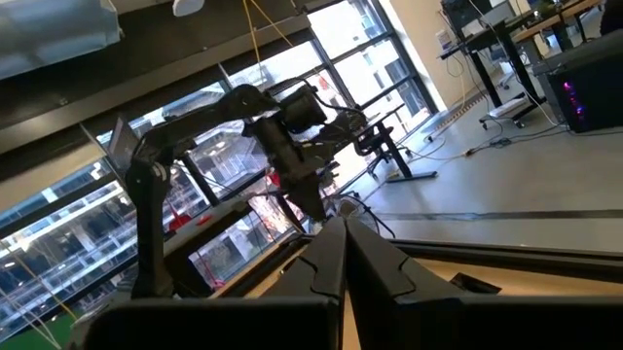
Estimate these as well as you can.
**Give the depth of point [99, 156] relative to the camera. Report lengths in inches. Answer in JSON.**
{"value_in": 122.1}

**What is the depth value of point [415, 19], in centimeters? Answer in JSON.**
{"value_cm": 459.3}

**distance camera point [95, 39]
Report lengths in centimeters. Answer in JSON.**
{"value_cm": 264.6}

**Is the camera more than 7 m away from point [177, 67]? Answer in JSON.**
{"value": false}

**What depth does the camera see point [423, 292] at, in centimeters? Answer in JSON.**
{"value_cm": 5.8}

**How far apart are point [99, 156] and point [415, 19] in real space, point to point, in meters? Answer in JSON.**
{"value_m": 4.420}

